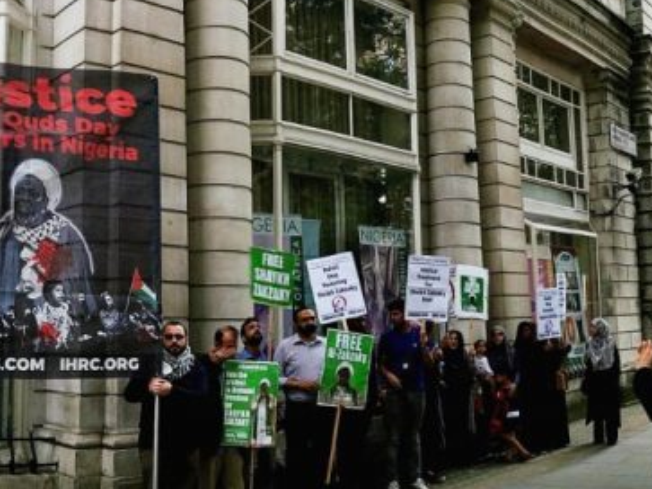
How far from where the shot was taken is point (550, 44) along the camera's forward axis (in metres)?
19.5

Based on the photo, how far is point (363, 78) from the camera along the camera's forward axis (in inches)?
527

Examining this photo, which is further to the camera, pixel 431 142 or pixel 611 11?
pixel 611 11

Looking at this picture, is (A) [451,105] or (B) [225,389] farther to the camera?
(A) [451,105]

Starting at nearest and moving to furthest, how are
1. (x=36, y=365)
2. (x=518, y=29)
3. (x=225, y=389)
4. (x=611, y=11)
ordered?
(x=36, y=365) < (x=225, y=389) < (x=518, y=29) < (x=611, y=11)

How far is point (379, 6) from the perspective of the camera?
1405 centimetres

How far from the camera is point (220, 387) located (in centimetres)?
855

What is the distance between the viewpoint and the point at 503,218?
15.7m

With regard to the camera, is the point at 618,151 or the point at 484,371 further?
the point at 618,151

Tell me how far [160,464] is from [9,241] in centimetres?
241

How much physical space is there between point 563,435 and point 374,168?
14.2 feet

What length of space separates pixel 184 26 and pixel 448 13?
563cm

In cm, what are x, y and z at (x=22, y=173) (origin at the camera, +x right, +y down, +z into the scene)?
(-218, -51, 715)

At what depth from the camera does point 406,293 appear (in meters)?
12.1

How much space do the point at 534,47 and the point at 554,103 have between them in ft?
5.38

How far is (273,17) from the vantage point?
11.9m

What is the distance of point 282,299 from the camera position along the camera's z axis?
9.60 metres

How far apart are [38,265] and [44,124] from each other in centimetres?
103

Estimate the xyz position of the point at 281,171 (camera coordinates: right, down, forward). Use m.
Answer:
(-0.53, -0.84, 11.88)

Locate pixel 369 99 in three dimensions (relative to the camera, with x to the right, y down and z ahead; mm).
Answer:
(531, -1893, 13597)

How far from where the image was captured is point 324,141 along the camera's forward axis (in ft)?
41.1

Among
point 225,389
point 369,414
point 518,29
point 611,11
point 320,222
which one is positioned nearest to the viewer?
point 225,389

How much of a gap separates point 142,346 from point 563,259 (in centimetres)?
1374
